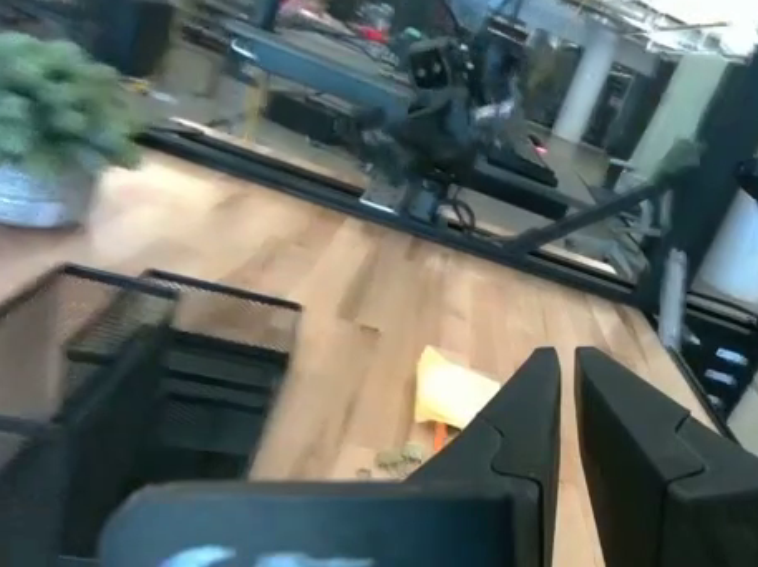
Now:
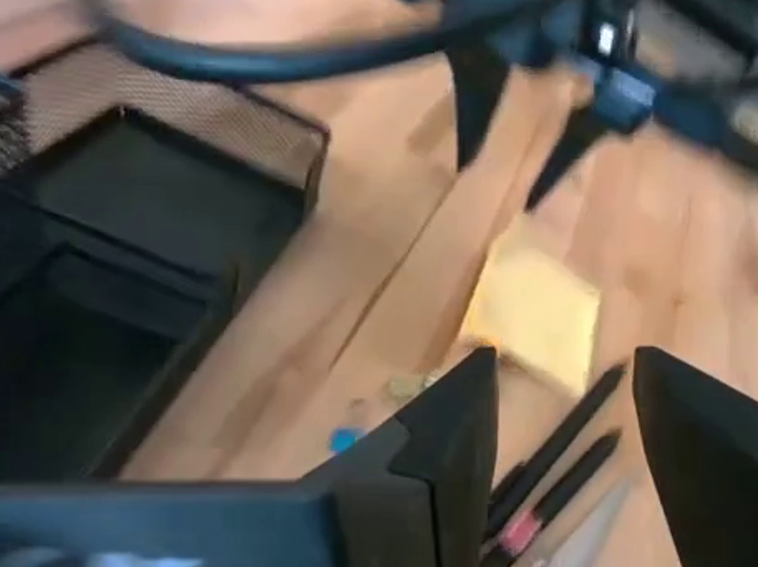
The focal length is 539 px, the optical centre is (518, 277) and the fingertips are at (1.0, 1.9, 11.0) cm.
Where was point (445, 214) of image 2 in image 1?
[379, 354]
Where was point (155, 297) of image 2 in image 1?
[228, 418]
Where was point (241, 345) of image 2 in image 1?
[273, 452]
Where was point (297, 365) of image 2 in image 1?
[315, 455]
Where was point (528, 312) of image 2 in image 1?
[456, 401]
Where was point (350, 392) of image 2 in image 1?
[355, 465]
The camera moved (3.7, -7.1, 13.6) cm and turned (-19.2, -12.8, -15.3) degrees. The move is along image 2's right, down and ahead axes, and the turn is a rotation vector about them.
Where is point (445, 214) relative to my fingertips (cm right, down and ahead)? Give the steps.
In image 1: (379, 354)
Lens distortion: small
Corrected for the turn = (379, 354) rotated by (19.2, 12.8, 15.3) degrees = (510, 150)
Disparity in x = 510 - 445 = 65 px
Pixels from centre = 510 - 518 = -8 px
Depth = (focal length × move right - pixels from centre × move ahead) / disparity = (539 × 3.7 - (-8) × 13.6) / 65 = (1994.3 - (-108.8)) / 65 = 2103.1 / 65 = 32.4 cm
Right of the camera = (x - centre x) × depth / focal length = (445 - 518) × 32.4 / 539 = -4.4 cm
Down from the camera = (y - centre y) × depth / focal length = (214 - 277) × 32.4 / 539 = -3.8 cm
Offset = (right, down, depth) - fingertips = (-4.4, -3.8, 32.4) - (1.0, 1.9, 11.0) = (-5.4, -5.7, 21.4) cm
Between the fingers? no
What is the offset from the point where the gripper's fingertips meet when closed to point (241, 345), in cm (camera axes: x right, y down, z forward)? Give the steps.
In image 1: (273, 452)
Lens distortion: small
Corrected for the turn = (273, 452) rotated by (19.2, 12.8, 15.3) degrees = (402, 214)
Disparity in x = 402 - 241 = 161 px
Pixels from centre = 402 - 518 = -116 px
Depth = (focal length × move right - pixels from centre × move ahead) / disparity = (539 × 3.7 - (-116) × 13.6) / 161 = (1994.3 - (-1577.6)) / 161 = 3571.9 / 161 = 22.2 cm
Right of the camera = (x - centre x) × depth / focal length = (241 - 518) × 22.2 / 539 = -11.4 cm
Down from the camera = (y - centre y) × depth / focal length = (345 - 277) × 22.2 / 539 = 2.8 cm
Offset = (right, down, depth) - fingertips = (-11.4, 2.8, 22.2) - (1.0, 1.9, 11.0) = (-12.4, 0.9, 11.2) cm
Between the fingers? no
